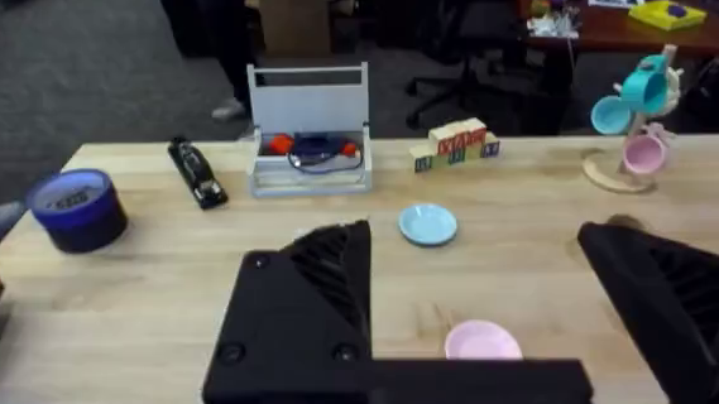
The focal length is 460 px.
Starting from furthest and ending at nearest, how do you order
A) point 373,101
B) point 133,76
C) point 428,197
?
point 133,76 > point 373,101 > point 428,197

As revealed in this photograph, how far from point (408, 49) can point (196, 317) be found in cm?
303.6

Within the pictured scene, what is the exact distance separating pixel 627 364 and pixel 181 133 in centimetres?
245.0

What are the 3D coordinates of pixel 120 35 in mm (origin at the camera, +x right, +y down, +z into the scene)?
(-1858, -1294, 3622)

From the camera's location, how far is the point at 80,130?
256.4 centimetres

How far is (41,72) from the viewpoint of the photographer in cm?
314.6

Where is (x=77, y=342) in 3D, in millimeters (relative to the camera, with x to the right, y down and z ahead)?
(-309, 155, 515)

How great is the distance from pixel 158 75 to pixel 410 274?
3.005 meters

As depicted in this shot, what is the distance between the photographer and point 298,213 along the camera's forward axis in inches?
26.29

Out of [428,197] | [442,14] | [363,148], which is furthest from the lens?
[442,14]

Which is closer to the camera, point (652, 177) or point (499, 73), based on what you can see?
point (652, 177)

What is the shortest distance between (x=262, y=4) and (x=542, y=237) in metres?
2.913

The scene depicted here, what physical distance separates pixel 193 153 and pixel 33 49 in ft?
11.848

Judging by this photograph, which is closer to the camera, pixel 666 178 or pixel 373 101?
pixel 666 178

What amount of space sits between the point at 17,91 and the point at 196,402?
3.303 m

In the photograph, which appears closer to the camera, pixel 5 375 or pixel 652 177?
pixel 5 375

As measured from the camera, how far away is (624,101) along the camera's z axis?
0.617m

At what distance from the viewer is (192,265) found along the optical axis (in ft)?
1.959

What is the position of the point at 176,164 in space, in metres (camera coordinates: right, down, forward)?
(-0.292, -0.060, 0.741)

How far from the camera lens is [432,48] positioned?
2.235 metres

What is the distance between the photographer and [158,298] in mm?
558

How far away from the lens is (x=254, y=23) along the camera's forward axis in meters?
3.420

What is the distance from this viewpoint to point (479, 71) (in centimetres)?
286.4
